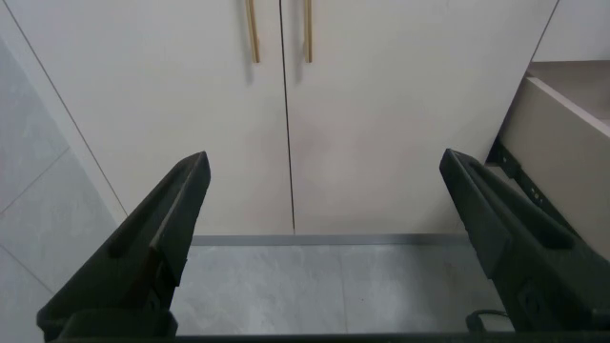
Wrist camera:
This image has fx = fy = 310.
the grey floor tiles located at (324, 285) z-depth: 84 cm
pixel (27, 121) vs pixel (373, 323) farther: pixel (373, 323)
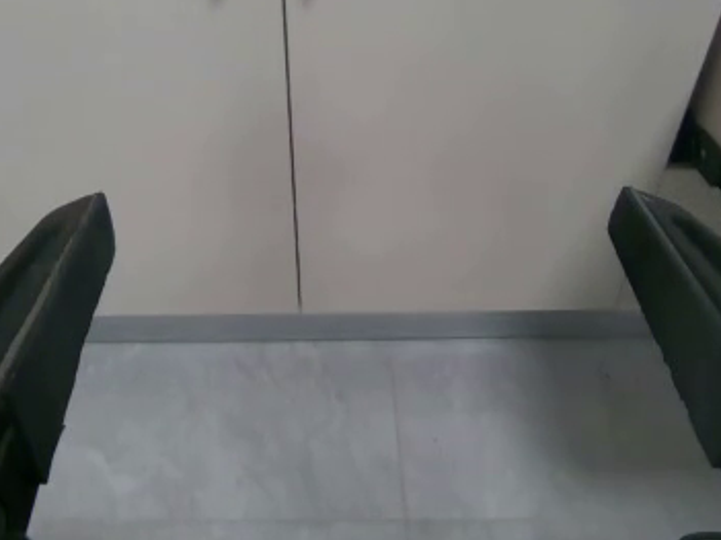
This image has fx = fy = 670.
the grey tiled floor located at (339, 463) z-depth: 88 cm
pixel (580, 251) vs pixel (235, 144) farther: pixel (580, 251)
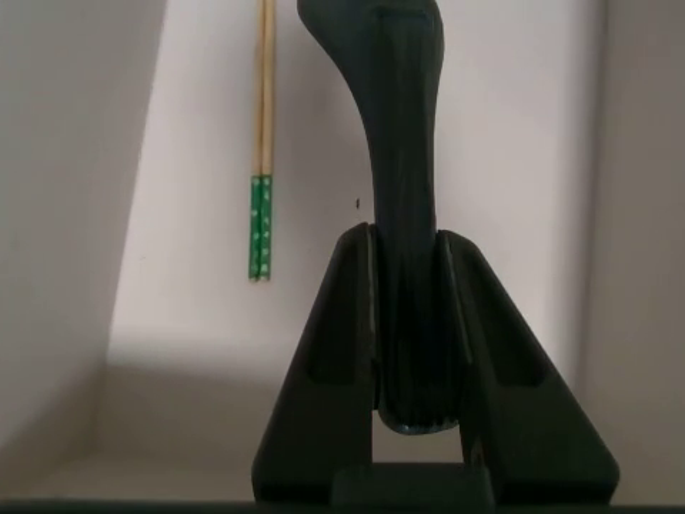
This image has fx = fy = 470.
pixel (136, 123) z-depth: 32 cm
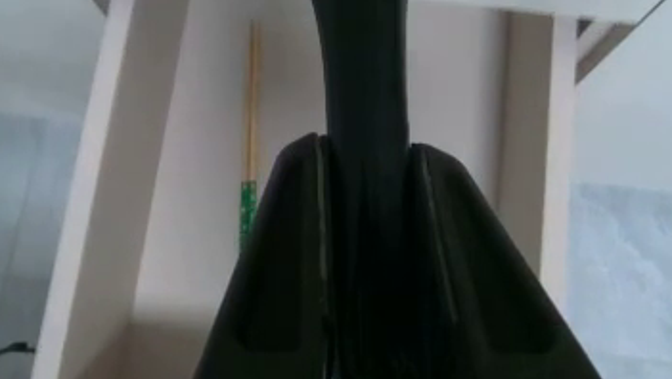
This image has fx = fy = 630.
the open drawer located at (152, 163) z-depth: 57 cm
